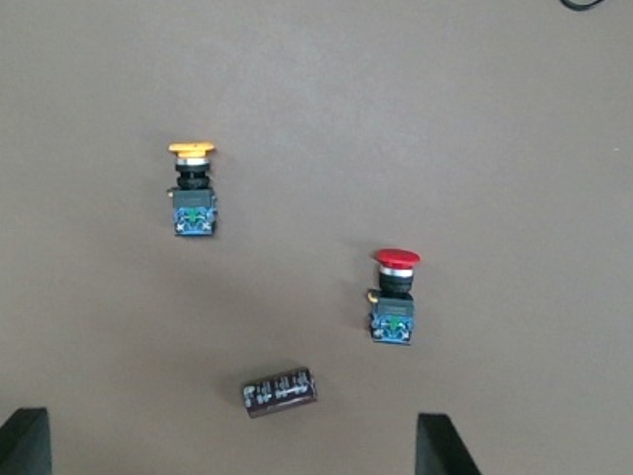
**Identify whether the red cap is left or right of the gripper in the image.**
Right.

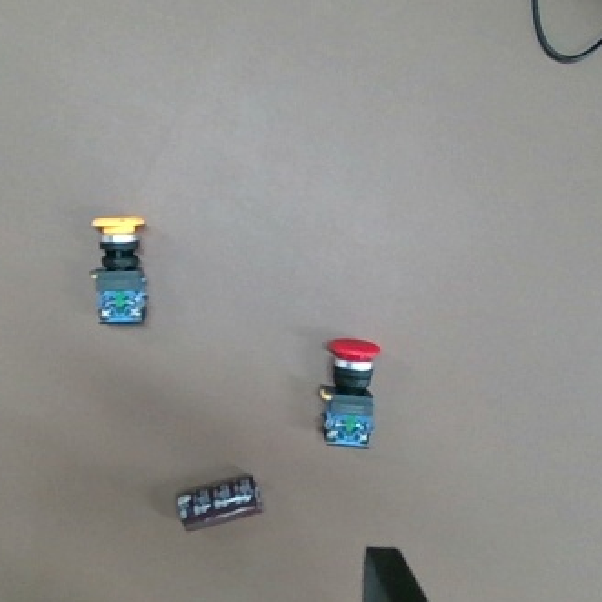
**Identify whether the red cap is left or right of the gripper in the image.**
Right.

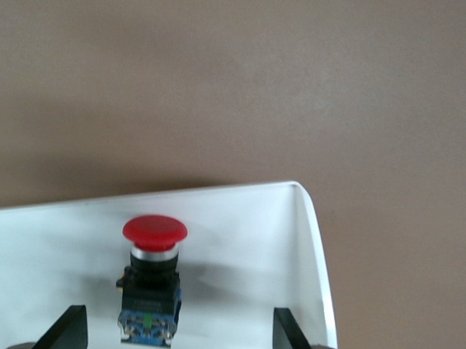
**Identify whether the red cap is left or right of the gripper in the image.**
Left.

